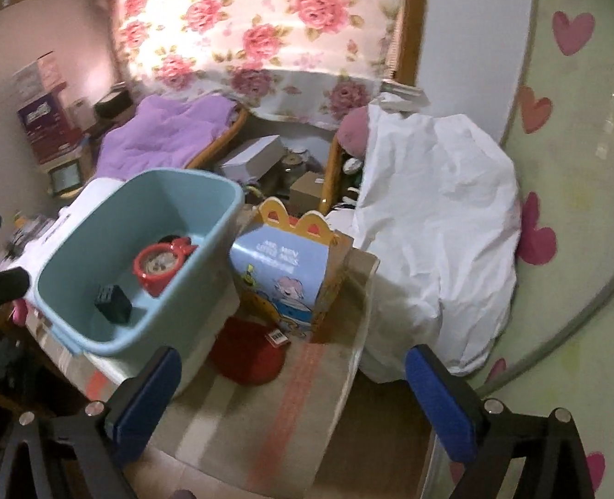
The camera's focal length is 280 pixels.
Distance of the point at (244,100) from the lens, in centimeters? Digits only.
106.5

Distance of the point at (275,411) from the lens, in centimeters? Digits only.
33.6

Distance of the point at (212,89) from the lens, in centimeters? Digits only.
105.5

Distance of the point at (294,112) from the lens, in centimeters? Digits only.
105.2

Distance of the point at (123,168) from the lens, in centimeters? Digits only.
90.0

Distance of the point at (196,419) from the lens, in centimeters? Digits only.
31.8

